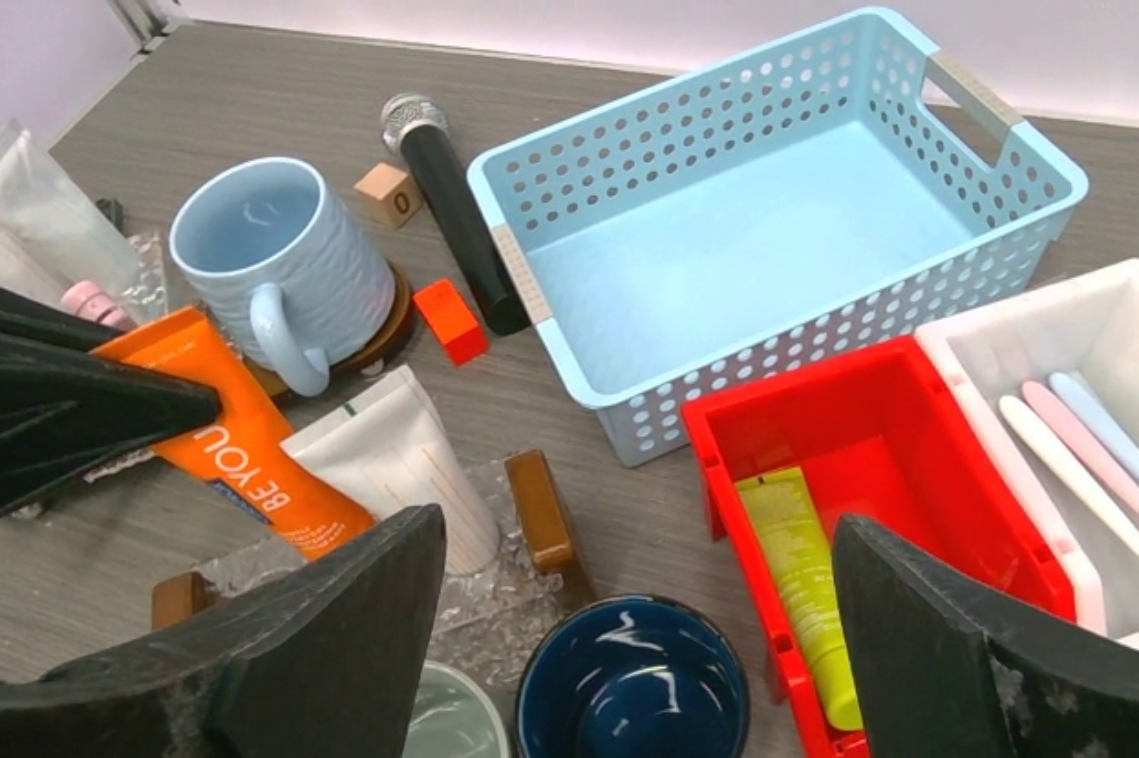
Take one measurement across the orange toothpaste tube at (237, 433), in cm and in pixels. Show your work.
True size ≈ 3.4 cm
Opposite edges: (190, 473), (273, 404)
Apparent size = √((273 - 190)² + (473 - 404)²) = 108 px
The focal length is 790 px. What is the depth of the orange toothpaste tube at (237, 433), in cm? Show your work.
Depth = focal length · true size / apparent size = 790 · 3.4 / 108 = 24.9 cm
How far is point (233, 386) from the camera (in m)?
0.244
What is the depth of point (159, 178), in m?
0.645
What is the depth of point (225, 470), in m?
0.258
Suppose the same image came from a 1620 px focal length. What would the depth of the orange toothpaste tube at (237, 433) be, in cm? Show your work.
Depth = focal length · true size / apparent size = 1620 · 3.4 / 108 = 51.0 cm
